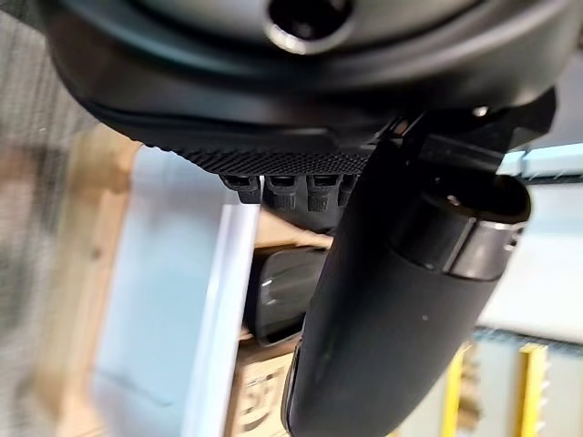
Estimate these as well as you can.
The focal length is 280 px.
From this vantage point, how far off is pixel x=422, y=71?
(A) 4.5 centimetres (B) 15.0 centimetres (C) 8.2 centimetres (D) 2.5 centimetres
A
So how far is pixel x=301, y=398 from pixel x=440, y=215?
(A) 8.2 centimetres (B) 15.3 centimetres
A
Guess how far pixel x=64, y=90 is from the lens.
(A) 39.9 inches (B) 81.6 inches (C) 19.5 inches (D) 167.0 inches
C
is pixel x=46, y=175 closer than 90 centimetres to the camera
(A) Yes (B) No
A
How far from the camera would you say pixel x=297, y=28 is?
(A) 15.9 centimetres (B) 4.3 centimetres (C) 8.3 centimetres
B
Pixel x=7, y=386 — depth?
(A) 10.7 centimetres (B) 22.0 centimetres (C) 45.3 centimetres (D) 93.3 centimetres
C
